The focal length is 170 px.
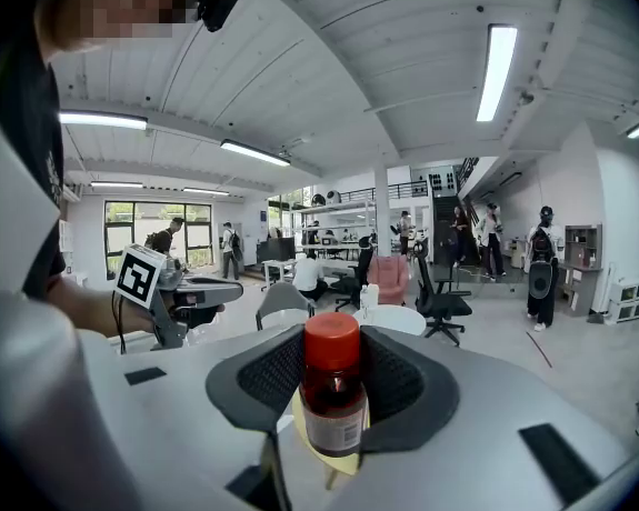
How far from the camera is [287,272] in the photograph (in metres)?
4.079

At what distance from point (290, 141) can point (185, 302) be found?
3.061 metres

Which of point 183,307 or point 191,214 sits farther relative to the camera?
point 191,214

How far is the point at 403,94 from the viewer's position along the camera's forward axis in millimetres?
1305

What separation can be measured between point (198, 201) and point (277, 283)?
5.185 metres

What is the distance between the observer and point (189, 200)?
4.641 meters

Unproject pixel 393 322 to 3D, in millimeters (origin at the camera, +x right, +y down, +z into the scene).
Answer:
(496, 462, 1040)

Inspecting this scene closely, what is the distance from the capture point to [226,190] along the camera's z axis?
4546 mm

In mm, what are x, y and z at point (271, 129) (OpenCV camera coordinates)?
(-747, -1867, 2114)

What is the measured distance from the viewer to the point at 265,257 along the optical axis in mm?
3821

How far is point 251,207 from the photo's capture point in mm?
5455

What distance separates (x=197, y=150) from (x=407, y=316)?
12.781ft

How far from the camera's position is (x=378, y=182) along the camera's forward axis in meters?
3.043

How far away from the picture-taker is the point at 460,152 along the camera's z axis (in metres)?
2.060

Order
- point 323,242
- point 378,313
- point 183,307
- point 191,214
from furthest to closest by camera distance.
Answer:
1. point 191,214
2. point 323,242
3. point 378,313
4. point 183,307

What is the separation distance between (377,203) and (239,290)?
3312 millimetres
